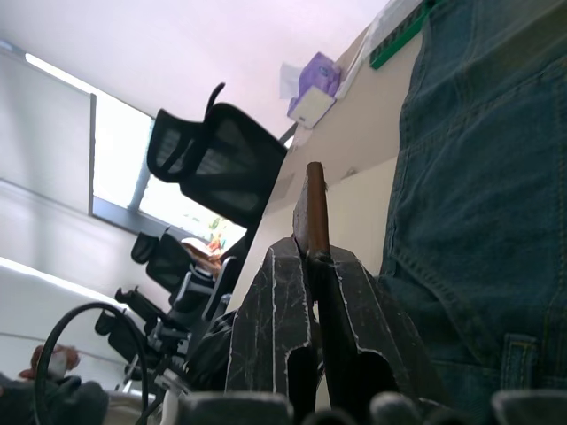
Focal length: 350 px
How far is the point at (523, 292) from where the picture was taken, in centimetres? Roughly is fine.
Looks like 18 centimetres.
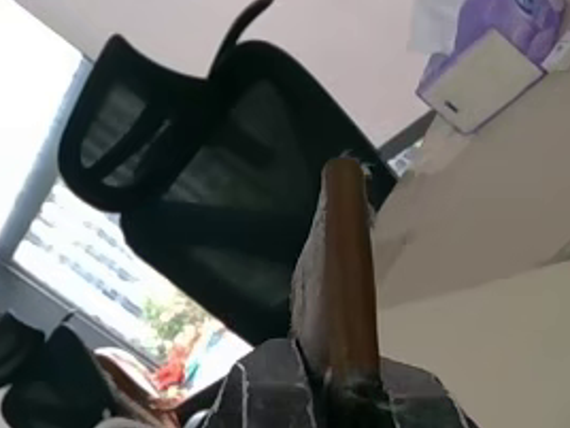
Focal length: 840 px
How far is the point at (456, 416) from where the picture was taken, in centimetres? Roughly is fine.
Looks like 7 centimetres.
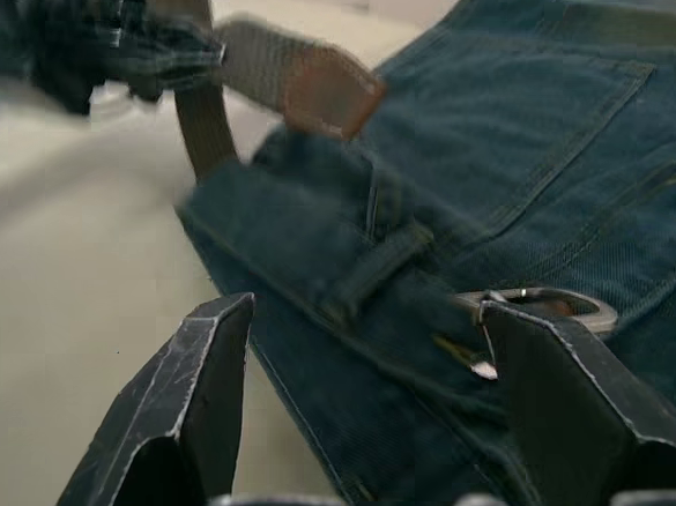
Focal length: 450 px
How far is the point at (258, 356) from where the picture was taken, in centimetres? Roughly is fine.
Looks like 17 centimetres.
